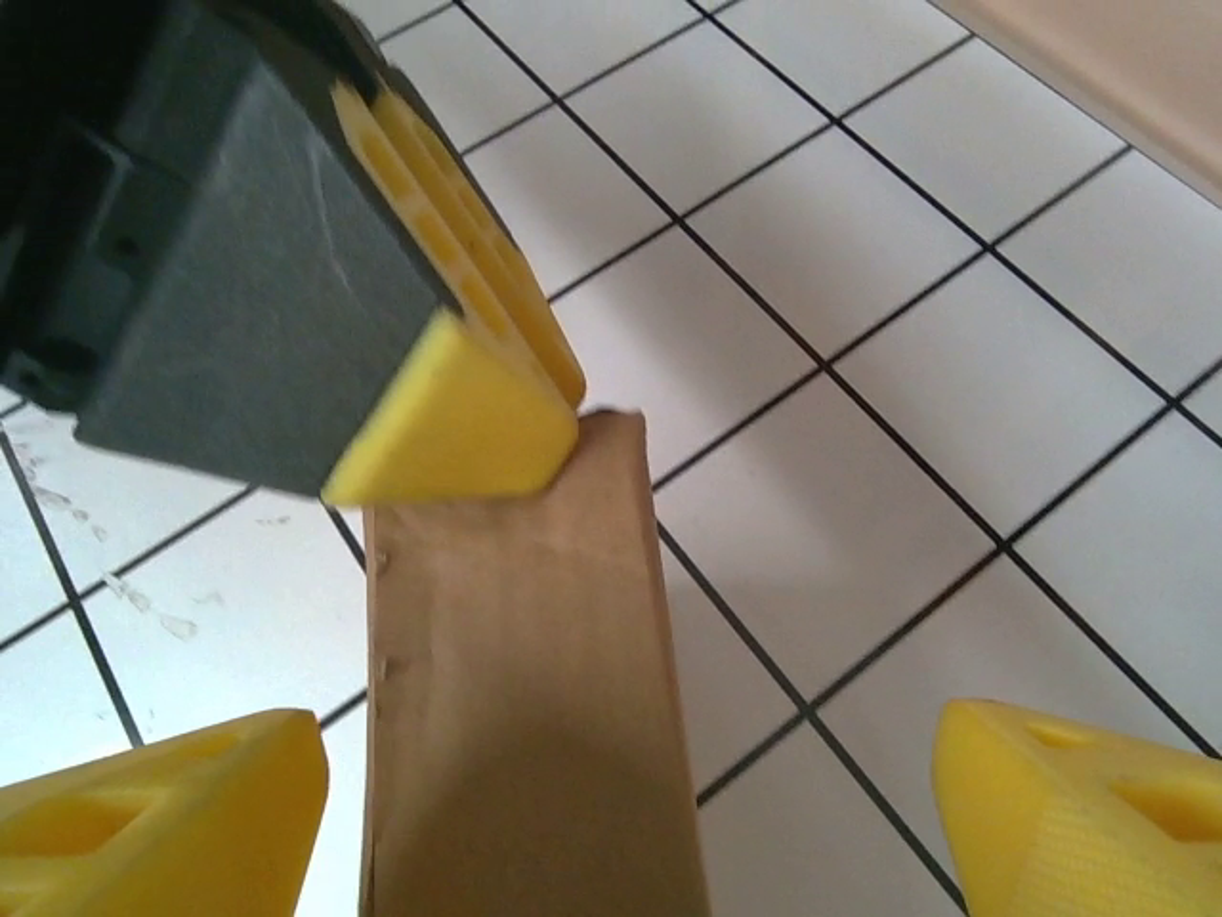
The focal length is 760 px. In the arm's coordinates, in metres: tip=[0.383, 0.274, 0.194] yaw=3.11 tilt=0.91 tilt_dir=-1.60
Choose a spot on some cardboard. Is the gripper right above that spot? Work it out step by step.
Cardboard: pixel (531, 793)
Spot straight below the gripper: (627, 756)
Gap right in the picture ≈ -0.014 m
Gap up in the picture ≈ -0.005 m
Picture right, in the arm's axes = (cos(yaw), sin(yaw)) = (cos(3.11), sin(3.11)) = (-1.000, 0.032)
Picture up, in the arm's axes = (-sin(yaw), cos(yaw)) = (-0.032, -1.000)
Move = gap right * picture right + gap up * picture up = -0.014 * (-1.000, 0.032) + (-0.005) * (-0.032, -1.000) = (0.014, 0.005) m
New position = tip + move = (0.383, 0.274) + (0.014, 0.005) = (0.397, 0.279) m
Length of the move = sqrt(0.014^2 + 0.005^2) = 0.015 m
Lined up (within 0.02 m)? 0.015 < 0.02, so yes
